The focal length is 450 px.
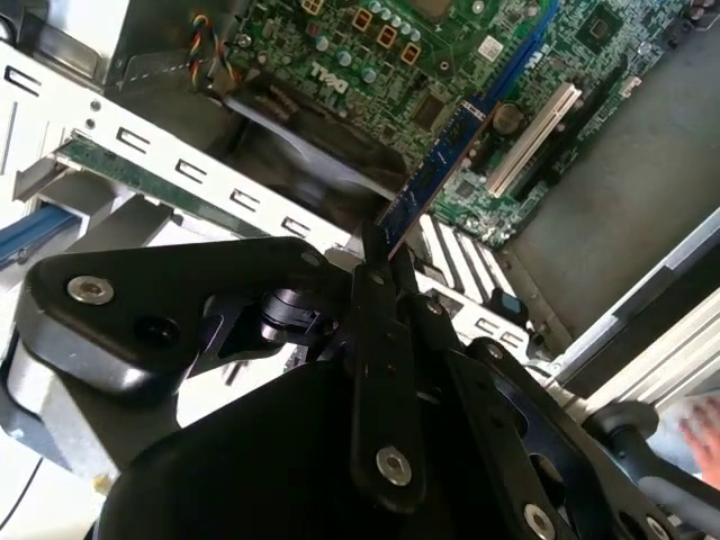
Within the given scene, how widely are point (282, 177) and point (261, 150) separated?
0.014 meters

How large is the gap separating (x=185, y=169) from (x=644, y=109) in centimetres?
28.8

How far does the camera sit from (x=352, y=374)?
0.260 feet

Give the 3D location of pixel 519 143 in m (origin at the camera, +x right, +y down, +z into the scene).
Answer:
(0.113, -0.089, 0.314)

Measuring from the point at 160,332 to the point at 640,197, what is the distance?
0.910 ft

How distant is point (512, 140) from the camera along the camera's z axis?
31.8 cm

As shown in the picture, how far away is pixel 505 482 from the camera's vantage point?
0.067m

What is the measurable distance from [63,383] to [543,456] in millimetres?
92

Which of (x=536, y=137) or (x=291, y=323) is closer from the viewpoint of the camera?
(x=291, y=323)

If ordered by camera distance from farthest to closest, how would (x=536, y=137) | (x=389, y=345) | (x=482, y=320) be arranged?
(x=536, y=137) > (x=482, y=320) > (x=389, y=345)

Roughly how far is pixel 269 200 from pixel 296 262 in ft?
0.232

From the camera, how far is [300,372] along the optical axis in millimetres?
82

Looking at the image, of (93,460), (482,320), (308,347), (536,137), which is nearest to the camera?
(93,460)

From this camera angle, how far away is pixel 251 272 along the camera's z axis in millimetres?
96

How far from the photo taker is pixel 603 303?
249 mm

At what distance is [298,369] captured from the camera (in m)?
0.083

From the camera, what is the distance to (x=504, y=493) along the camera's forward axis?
0.065 m

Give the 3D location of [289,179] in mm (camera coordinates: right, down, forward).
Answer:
(-29, -38, 187)

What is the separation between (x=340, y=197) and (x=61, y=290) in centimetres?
13.3

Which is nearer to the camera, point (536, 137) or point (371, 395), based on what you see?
point (371, 395)

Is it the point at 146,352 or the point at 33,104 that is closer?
the point at 146,352

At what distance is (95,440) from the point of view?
2.42 inches

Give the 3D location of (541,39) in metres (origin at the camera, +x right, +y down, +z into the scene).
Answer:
(0.119, -0.149, 0.286)
